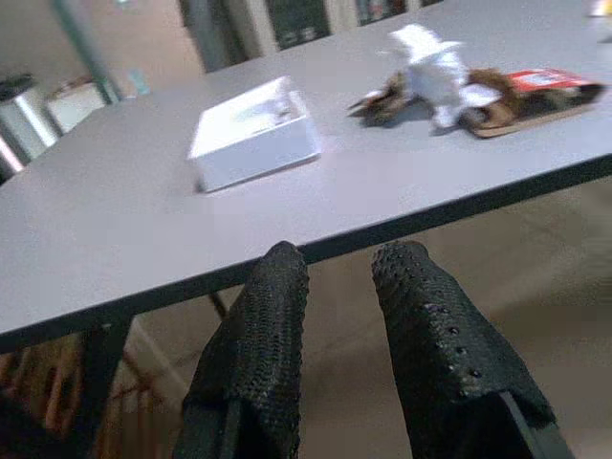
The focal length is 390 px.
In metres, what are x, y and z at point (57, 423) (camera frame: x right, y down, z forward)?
(-0.253, 0.193, 0.388)

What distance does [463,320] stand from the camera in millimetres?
65

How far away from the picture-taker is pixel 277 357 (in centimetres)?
6.2

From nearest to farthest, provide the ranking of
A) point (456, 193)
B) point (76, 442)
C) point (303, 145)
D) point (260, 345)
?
point (260, 345) → point (456, 193) → point (303, 145) → point (76, 442)

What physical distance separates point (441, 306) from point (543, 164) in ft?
0.707

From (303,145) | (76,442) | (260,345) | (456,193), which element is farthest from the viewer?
(76,442)

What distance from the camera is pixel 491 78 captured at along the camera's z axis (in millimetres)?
281

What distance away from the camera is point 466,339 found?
0.203ft

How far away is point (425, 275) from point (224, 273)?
0.178m

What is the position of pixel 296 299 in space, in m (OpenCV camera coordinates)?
(-0.002, 0.014, 0.078)

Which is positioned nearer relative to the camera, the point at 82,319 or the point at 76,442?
the point at 82,319

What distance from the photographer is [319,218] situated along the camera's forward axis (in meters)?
0.252

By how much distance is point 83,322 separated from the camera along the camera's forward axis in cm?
24.6

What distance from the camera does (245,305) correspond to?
72 mm

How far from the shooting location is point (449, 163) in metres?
0.266

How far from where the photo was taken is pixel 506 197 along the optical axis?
0.236 meters

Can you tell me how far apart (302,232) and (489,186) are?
0.381 ft

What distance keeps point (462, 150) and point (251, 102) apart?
231 mm

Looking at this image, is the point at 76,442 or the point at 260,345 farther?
the point at 76,442

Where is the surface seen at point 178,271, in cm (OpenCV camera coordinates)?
(-8.2, 2.5, 24.4)

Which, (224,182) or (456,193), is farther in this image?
(224,182)

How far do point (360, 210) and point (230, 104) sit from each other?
238mm

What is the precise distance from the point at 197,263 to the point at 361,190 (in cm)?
11.9
